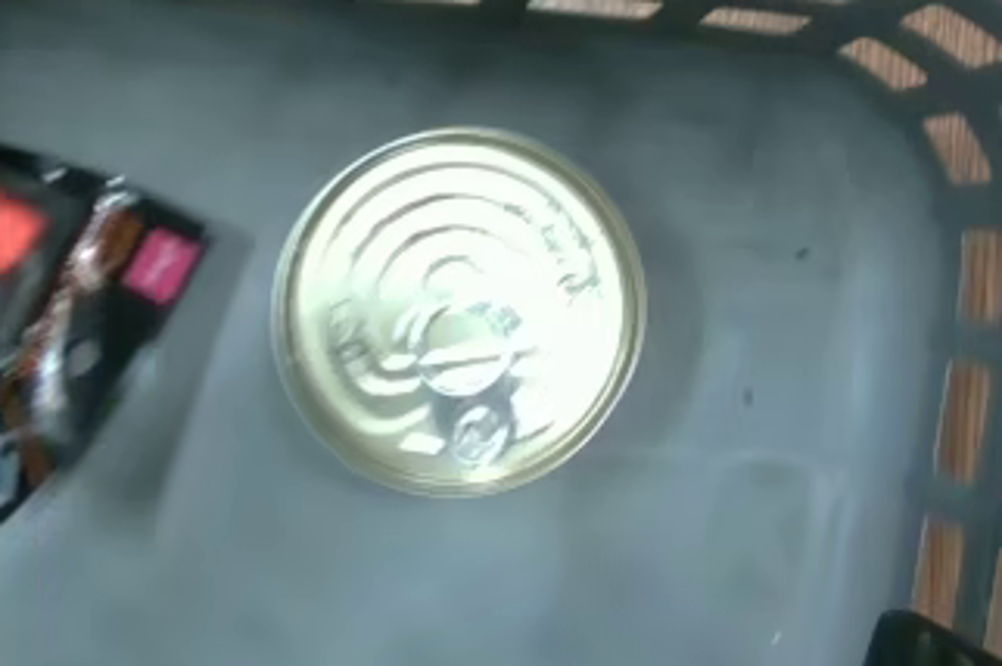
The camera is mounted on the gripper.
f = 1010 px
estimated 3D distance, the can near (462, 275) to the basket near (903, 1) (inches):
3.8
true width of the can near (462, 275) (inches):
3.0
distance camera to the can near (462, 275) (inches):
8.2
